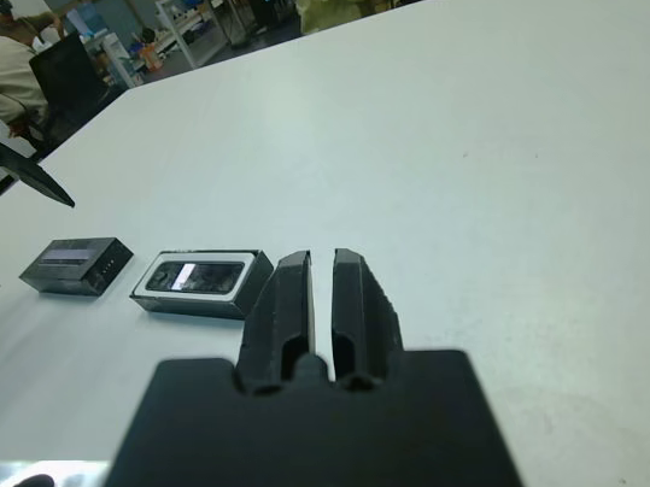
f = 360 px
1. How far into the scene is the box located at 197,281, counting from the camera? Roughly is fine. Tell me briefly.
Its depth is about 26 centimetres.
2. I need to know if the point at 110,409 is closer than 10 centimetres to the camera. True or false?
false
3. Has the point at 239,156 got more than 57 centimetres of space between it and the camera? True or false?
false
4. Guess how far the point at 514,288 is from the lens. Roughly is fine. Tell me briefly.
Around 19 centimetres.
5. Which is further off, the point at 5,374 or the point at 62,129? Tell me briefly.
It would be the point at 62,129.
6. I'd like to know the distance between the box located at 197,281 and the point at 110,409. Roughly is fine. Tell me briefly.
approx 10 centimetres
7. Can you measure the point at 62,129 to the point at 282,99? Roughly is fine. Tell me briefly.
186 centimetres or so.
